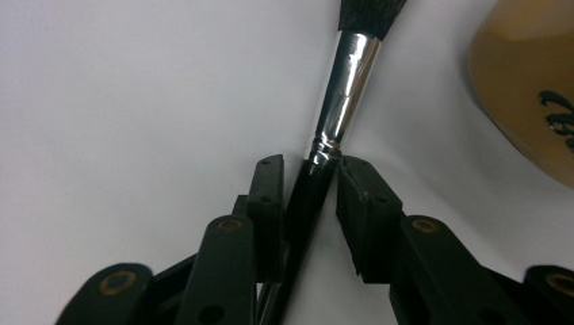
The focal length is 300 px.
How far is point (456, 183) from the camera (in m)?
0.108
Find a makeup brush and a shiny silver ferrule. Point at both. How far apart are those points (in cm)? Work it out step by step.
Makeup brush: at (367, 16), depth ≈ 8.4 cm
Shiny silver ferrule: at (358, 48), depth ≈ 8.5 cm
Offset in the image plane ≈ 0.9 cm
Depth offset = 8.5 - 8.4 = 0.1 cm
Straight-line distance = √(offset in the image plane² + depth offset²) = √(0.9² + 0.1²) = 0.9 cm
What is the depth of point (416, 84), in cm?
10.7
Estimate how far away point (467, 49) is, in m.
0.104
